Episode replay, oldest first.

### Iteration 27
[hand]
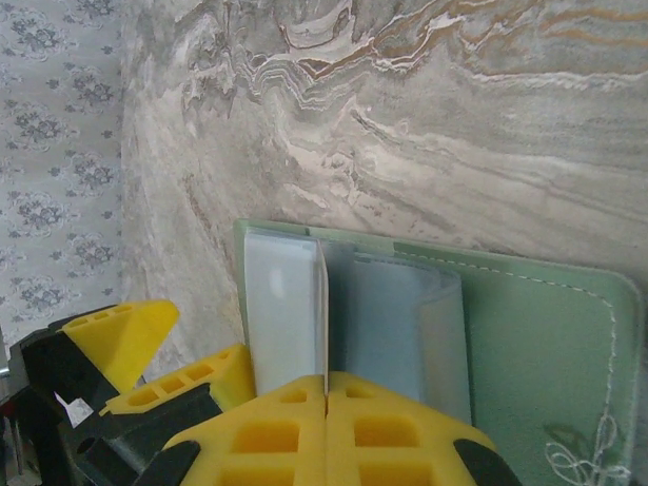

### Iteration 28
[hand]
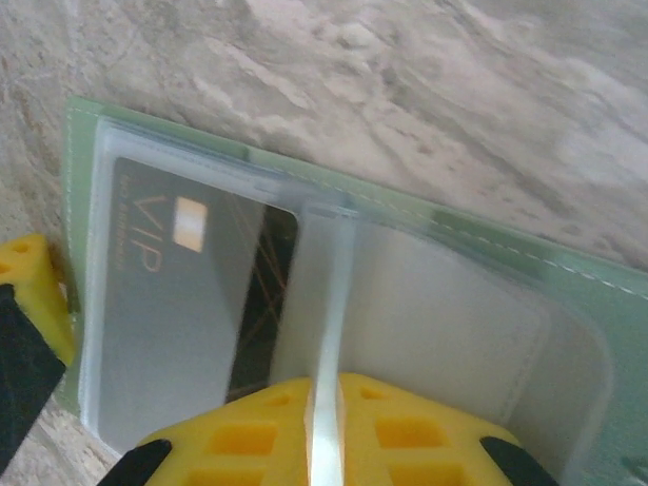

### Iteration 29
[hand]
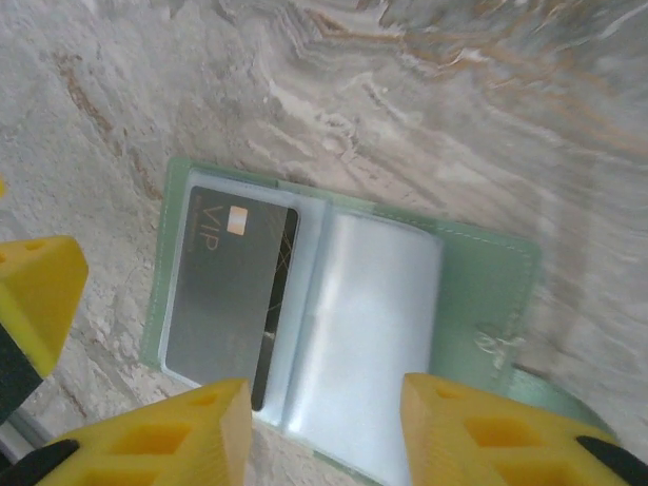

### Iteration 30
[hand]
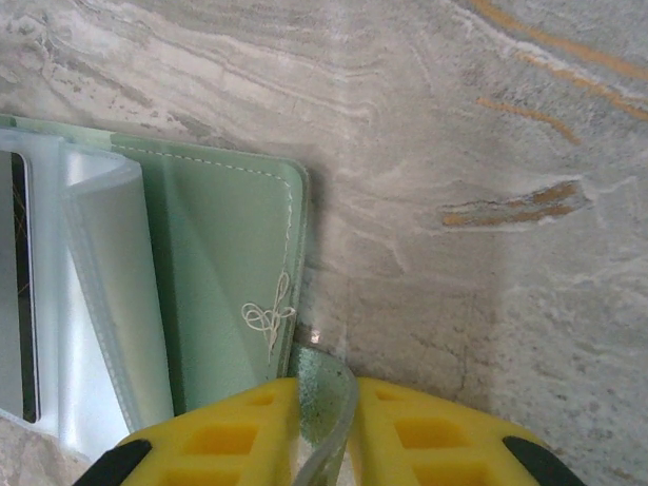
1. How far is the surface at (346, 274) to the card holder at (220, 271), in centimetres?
3.1 centimeters
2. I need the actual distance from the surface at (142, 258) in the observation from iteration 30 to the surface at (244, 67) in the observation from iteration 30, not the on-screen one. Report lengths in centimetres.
4.9 centimeters
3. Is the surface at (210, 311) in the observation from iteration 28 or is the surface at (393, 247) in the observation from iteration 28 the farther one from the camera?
the surface at (210, 311) in the observation from iteration 28
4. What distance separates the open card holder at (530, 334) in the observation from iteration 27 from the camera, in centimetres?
8.6 centimeters
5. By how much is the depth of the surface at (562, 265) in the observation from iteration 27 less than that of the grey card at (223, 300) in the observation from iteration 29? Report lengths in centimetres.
9.6 centimeters
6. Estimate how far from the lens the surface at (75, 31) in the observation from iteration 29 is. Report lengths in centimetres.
23.2 centimeters
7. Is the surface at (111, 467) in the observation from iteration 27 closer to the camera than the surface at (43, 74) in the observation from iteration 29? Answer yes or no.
yes
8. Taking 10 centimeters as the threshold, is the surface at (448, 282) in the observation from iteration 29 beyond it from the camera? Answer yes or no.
yes
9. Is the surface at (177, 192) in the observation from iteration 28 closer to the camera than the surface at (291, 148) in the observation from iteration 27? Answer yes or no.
yes
